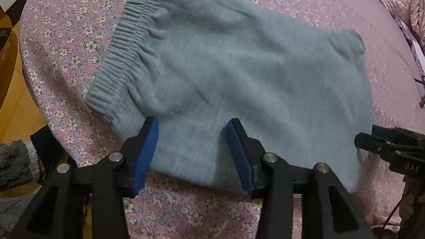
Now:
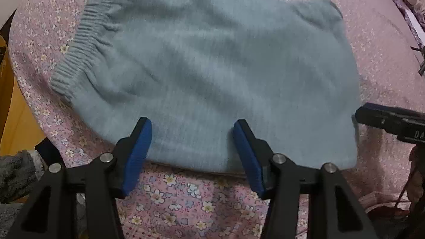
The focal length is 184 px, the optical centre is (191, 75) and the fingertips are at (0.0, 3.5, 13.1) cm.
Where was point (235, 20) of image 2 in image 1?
[282, 45]
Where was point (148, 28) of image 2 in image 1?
[196, 41]
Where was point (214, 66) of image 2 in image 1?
[263, 91]
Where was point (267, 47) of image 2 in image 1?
[308, 75]
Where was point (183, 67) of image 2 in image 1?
[236, 90]
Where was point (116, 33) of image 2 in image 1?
[161, 41]
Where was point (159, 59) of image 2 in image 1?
[212, 78]
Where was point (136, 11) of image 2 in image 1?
[184, 19]
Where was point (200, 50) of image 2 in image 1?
[251, 73]
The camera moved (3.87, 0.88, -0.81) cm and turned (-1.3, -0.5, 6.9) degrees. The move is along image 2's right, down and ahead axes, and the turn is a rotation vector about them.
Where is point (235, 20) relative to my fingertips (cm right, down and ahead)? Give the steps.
In image 1: (282, 45)
Lens distortion: too large to triangulate
Depth by eye ~ 15.1 cm
Right of the camera ~ 3.7 cm
Down from the camera ~ -4.8 cm
From the fingertips = (right, down, depth) - fingertips = (3.7, -4.8, 15.1) - (0.0, 3.5, 13.1) = (3.7, -8.3, 2.0) cm
Between the fingers? no
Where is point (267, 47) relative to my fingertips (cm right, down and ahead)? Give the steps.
In image 1: (308, 75)
Lens distortion: too large to triangulate
Depth by eye ~ 15.0 cm
Right of the camera ~ 6.6 cm
Down from the camera ~ -2.5 cm
From the fingertips = (right, down, depth) - fingertips = (6.6, -2.5, 15.0) - (0.0, 3.5, 13.1) = (6.6, -6.0, 1.9) cm
Between the fingers? no
